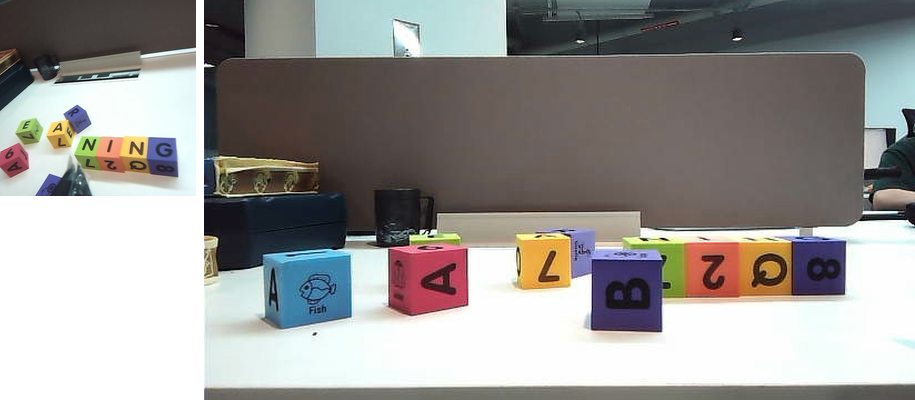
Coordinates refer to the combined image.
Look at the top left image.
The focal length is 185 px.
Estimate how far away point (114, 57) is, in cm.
75.7
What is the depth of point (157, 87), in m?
0.60
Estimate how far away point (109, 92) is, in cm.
66.0
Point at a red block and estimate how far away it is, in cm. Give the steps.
Location: (14, 160)
Endpoints: (0, 167), (27, 153)
Apparent size = sqrt((27 - 0)**2 + (167 - 153)**2) = 30 px
Physical size ~ 7.7 cm
Depth = focal length * physical size / apparent size = 185 * 7.7 / 30 = 47.5 cm
